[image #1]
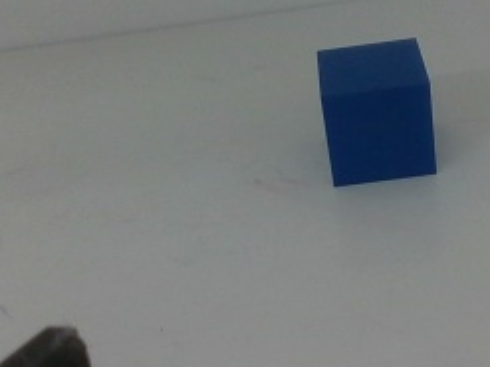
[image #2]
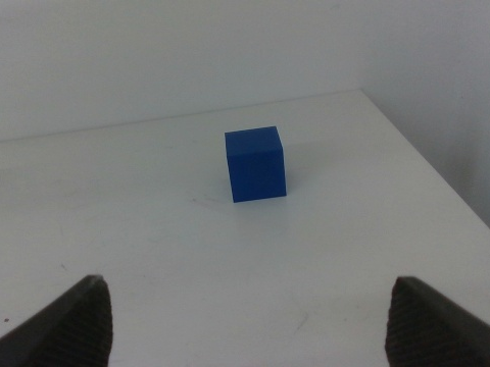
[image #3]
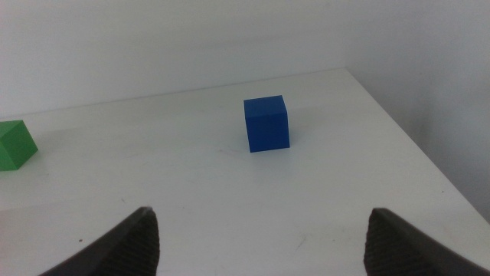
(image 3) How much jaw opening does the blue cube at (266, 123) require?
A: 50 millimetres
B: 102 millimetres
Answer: A
